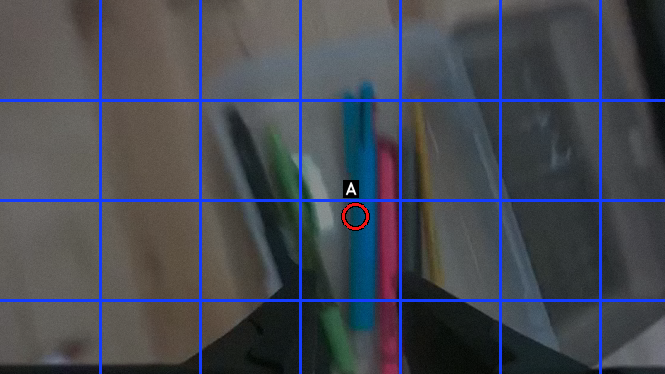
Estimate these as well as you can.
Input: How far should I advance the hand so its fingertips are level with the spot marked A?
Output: 10 cm
